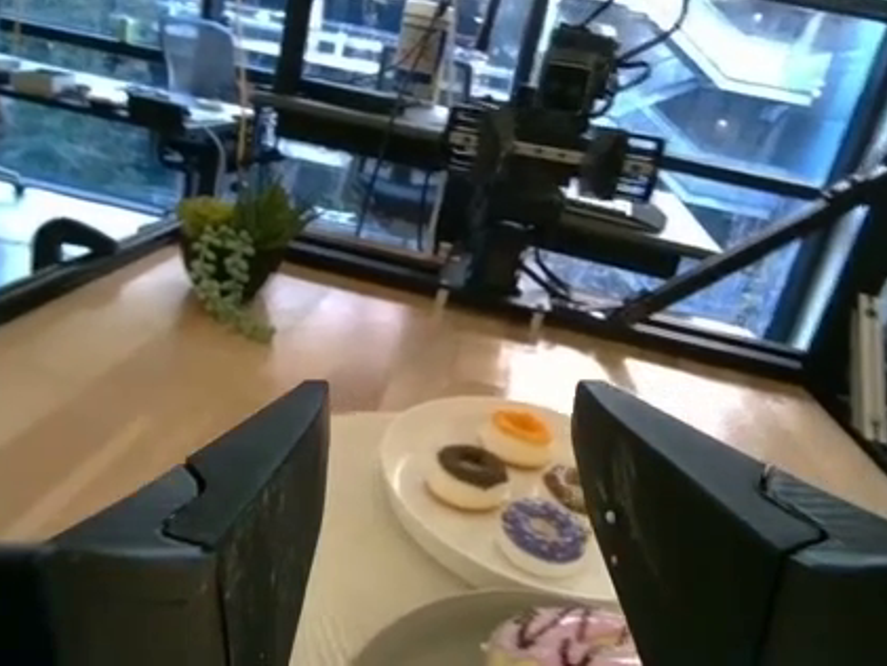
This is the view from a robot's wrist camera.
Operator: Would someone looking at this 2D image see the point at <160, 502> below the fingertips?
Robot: Yes.
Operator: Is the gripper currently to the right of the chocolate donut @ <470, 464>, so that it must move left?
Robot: No.
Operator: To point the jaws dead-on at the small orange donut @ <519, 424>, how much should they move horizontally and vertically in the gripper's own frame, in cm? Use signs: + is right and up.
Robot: 7.3, -18.8
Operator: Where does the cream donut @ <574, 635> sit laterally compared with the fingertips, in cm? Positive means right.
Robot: 6.5
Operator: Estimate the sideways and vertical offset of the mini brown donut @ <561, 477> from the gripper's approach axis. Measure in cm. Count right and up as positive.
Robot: 9.3, -19.9
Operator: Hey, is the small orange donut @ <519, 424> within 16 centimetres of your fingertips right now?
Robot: No.
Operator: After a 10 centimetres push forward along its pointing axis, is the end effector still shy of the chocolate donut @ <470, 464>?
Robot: Yes.
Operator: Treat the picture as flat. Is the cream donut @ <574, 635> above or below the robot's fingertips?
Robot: Below.
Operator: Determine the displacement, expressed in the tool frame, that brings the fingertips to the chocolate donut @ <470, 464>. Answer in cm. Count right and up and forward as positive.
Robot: 3.4, -18.4, 25.9
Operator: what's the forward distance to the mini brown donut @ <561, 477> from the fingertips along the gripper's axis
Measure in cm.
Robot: 26.8
